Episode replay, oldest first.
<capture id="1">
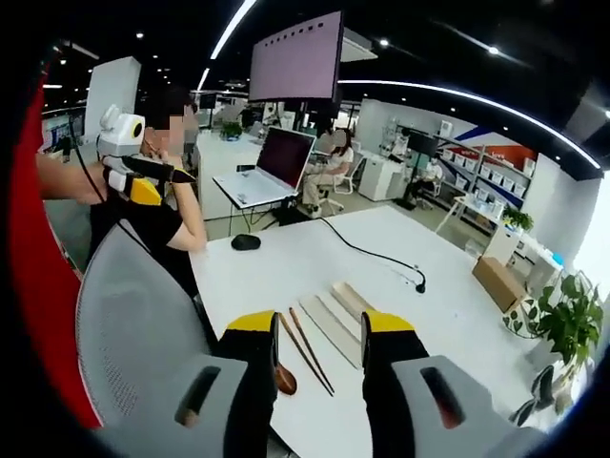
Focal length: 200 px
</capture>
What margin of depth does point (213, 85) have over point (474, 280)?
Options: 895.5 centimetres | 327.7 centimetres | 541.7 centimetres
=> 327.7 centimetres
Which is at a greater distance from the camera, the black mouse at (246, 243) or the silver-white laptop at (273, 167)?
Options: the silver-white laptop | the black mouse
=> the silver-white laptop
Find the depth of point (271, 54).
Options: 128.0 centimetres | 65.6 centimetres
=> 65.6 centimetres
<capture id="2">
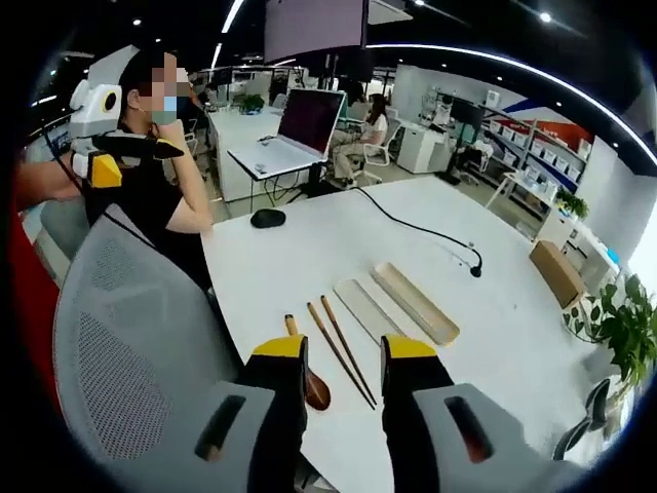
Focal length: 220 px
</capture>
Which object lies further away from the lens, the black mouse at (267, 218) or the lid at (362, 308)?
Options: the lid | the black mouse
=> the black mouse
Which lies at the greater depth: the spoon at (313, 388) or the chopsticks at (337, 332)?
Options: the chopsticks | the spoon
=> the chopsticks
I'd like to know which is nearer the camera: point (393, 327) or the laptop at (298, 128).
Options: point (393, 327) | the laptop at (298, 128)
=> point (393, 327)
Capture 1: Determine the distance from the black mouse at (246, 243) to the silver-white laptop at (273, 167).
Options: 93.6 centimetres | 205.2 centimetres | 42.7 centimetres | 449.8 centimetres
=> 42.7 centimetres
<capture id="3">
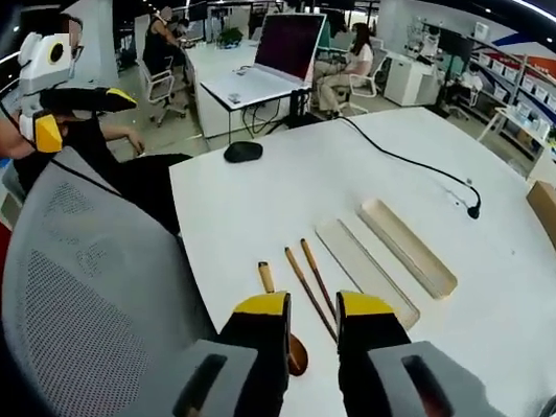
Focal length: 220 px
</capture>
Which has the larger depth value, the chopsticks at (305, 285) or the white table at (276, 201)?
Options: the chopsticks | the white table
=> the white table
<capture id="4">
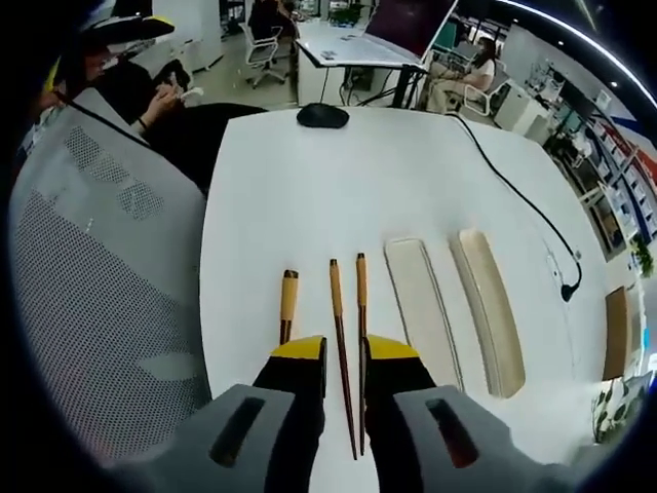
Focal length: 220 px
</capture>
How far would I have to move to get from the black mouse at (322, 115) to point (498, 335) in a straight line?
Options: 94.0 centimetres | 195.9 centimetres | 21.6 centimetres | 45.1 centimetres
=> 45.1 centimetres
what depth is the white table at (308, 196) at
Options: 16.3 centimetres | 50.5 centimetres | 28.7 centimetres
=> 28.7 centimetres
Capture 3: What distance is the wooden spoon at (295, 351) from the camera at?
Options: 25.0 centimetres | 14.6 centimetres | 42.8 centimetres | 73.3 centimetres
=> 25.0 centimetres
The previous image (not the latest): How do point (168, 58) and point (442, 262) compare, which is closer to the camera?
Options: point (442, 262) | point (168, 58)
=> point (442, 262)
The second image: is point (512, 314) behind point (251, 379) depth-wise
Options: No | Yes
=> Yes
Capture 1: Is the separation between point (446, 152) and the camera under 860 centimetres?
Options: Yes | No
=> Yes
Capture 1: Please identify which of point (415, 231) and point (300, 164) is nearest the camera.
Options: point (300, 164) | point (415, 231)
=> point (300, 164)
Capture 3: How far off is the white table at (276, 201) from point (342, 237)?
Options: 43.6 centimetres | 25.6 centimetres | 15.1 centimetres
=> 15.1 centimetres
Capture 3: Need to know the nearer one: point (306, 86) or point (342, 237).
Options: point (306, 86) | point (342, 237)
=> point (342, 237)
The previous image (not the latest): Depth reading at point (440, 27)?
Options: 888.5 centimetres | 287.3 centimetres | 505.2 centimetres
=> 287.3 centimetres
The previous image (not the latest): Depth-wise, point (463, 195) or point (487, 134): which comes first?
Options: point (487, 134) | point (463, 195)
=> point (463, 195)
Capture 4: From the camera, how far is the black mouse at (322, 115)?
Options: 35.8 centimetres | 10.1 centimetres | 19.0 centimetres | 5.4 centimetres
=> 35.8 centimetres
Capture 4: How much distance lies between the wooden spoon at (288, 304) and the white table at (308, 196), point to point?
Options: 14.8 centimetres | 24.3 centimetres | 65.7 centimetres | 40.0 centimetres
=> 14.8 centimetres
